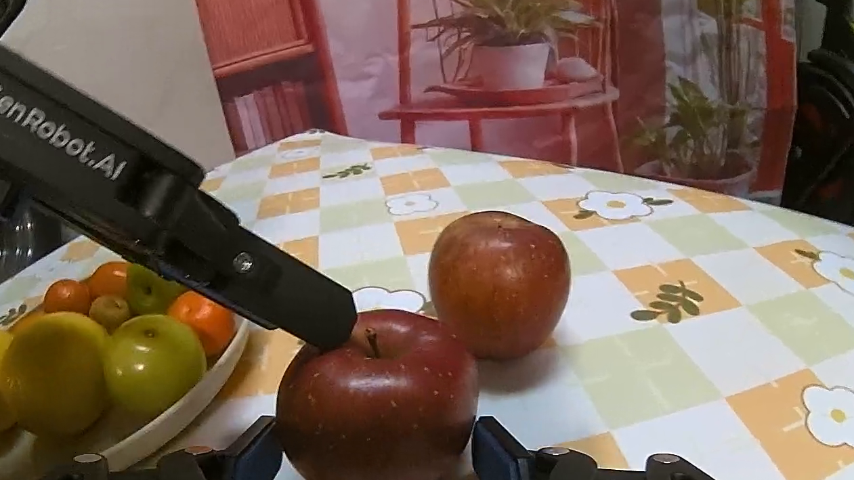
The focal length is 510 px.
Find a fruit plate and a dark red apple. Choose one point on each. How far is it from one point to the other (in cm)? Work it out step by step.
Fruit plate: pixel (11, 460), depth ~ 19.9 cm
Dark red apple: pixel (496, 271), depth ~ 19.0 cm
Gap across the image ~ 25.0 cm
Depth gap = 19.9 - 19.0 = 0.9 cm
Distance = sqrt(gap across the image**2 + depth gap**2) = sqrt(25.0**2 + 0.9**2) = 25.0 cm
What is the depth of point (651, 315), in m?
0.227
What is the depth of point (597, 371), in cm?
20.4
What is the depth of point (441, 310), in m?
0.209
